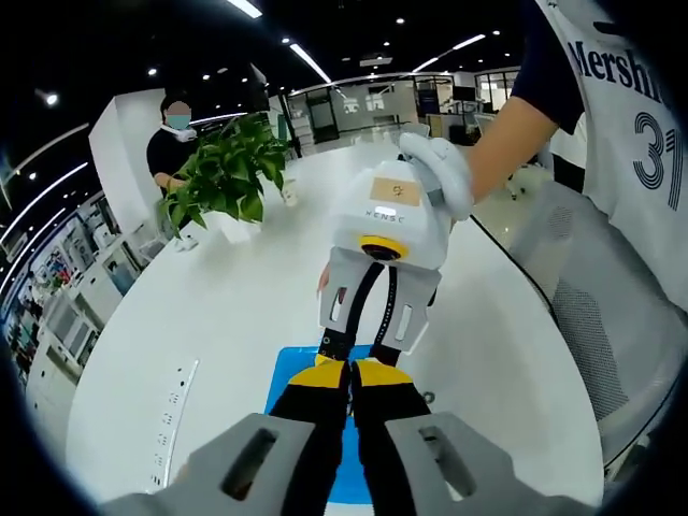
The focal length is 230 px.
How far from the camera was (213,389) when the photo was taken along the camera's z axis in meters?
0.252

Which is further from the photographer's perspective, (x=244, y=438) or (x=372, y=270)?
(x=372, y=270)

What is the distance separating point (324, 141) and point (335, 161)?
5327mm

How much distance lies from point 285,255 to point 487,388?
46.2cm

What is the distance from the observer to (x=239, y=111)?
13.813ft

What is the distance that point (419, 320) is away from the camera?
15.3 centimetres

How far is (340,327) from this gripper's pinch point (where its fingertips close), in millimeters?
51

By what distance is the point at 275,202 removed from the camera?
0.822 meters

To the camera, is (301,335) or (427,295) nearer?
(427,295)

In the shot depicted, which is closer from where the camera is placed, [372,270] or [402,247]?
[402,247]

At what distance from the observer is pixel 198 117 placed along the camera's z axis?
3705mm

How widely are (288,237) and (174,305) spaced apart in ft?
1.158

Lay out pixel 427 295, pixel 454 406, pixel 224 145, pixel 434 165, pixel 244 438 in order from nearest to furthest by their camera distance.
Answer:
pixel 244 438 < pixel 434 165 < pixel 427 295 < pixel 454 406 < pixel 224 145

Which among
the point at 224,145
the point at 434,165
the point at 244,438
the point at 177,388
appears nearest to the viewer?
the point at 244,438

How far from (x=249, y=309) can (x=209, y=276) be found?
0.718ft

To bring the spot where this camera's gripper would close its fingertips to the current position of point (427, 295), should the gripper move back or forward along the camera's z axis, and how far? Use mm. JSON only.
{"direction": "forward", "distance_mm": 40}

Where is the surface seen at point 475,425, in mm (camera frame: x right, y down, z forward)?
(136, 177, 164)

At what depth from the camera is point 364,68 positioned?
4.371m

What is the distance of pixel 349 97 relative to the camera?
197.38 inches

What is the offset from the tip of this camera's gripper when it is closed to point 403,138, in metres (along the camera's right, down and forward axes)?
(0.030, -0.131, 0.003)

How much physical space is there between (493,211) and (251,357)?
7.787 feet

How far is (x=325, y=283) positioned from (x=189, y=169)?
0.572 metres

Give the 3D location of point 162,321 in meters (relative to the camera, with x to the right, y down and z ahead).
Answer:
(-0.440, 0.149, 0.391)

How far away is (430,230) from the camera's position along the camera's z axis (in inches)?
4.26

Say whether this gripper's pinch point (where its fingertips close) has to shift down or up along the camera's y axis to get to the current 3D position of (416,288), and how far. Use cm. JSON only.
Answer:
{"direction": "up", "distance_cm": 3.7}

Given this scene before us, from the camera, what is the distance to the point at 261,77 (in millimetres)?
1242

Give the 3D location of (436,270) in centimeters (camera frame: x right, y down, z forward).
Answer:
(6.5, 0.8, 15.6)
